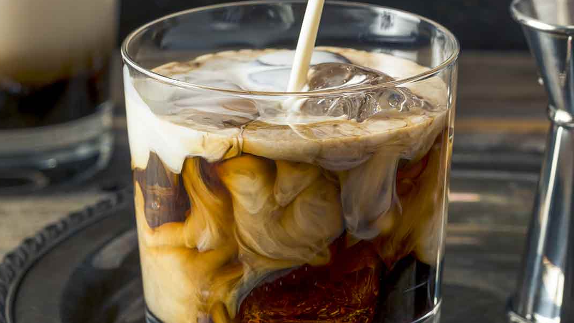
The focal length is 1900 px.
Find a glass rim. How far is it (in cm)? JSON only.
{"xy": [285, 93], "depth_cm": 44.9}
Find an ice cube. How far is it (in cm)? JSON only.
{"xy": [354, 93], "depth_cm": 45.6}
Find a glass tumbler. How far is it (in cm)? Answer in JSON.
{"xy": [292, 208], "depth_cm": 45.8}
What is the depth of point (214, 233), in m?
0.466
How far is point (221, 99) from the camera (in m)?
0.461
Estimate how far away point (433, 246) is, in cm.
48.9
